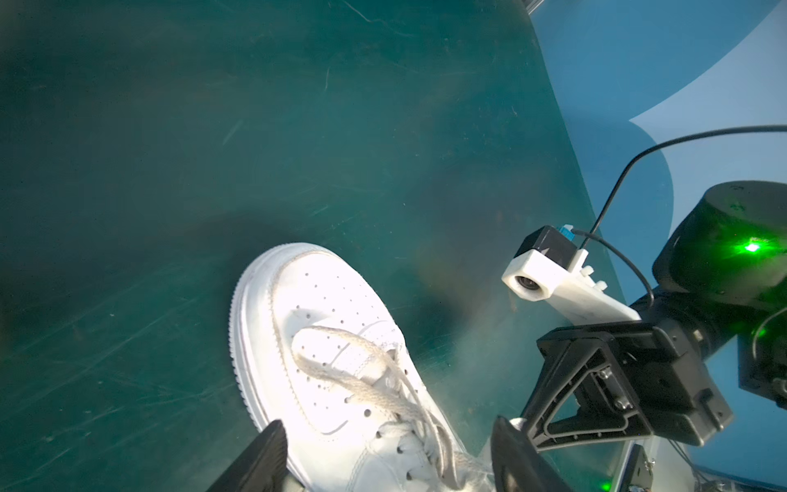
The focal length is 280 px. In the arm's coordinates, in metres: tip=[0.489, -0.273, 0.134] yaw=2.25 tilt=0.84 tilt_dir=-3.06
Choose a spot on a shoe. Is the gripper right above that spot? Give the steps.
Shoe: at (326, 373)
Going straight down, the gripper lands at: (317, 383)
Offset right in the image ≈ 0.004 m
Offset up in the image ≈ 0.005 m
Image right, in the arm's axes = (cos(yaw), sin(yaw)) = (cos(2.25), sin(2.25)) = (-0.628, 0.778)
Image up, in the arm's axes = (-sin(yaw), cos(yaw)) = (-0.778, -0.628)
Move = offset right * image right + offset up * image up = 0.004 * (-0.628, 0.778) + 0.005 * (-0.778, -0.628) = (-0.006, 0.000) m
Goal = tip + move = (0.489, -0.273) + (-0.006, 0.000) = (0.483, -0.273) m
Length of the move = sqrt((-0.006)^2 + 0.000^2) = 0.006 m
Lined up (within 0.02 m)? 0.006 < 0.02, so yes
